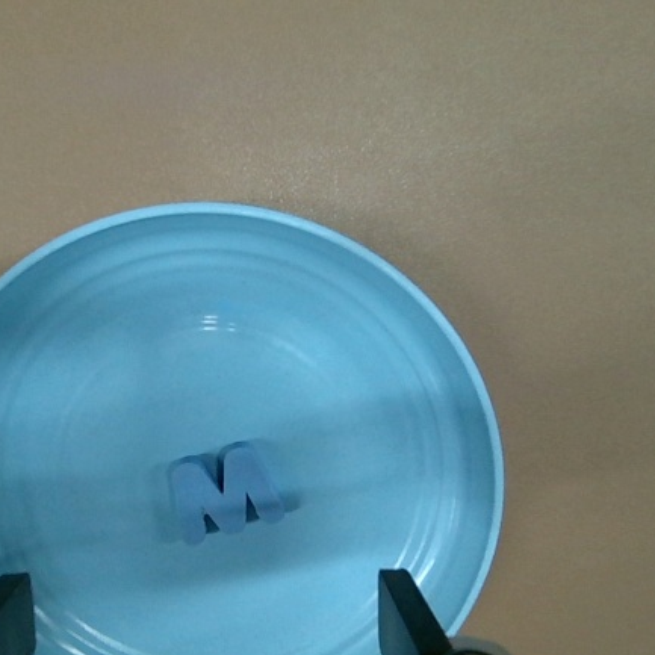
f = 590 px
Prompt: Need the left-right offset of the blue plate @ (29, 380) wrt the fingertips. [m] A rough figure will do.
Response: Estimate: 0.06 meters to the left.

Prompt: Along the direction of approach, how far does the blue plate lie ahead of the tips (m)? A rough figure will do.
Response: 0.05 meters more.

Prompt: how about the blue plate, up or down from the tool axis in the gripper cam?
Response: I'd say up.

